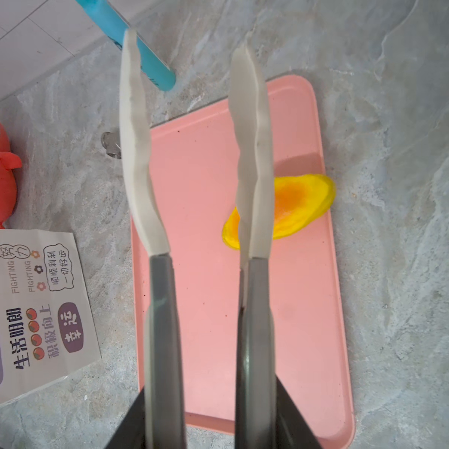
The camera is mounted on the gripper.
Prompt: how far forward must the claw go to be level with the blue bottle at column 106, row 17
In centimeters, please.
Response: 28.3 centimeters

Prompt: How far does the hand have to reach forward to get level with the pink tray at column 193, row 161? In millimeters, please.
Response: 296 millimeters

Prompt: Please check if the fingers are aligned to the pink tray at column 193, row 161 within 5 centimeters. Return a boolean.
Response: true

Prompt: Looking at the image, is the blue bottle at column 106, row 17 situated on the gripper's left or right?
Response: left

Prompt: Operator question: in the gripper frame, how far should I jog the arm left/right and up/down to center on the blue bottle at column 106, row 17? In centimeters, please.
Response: left 10.9 centimeters, then up 16.8 centimeters

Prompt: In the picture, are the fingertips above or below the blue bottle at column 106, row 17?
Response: below

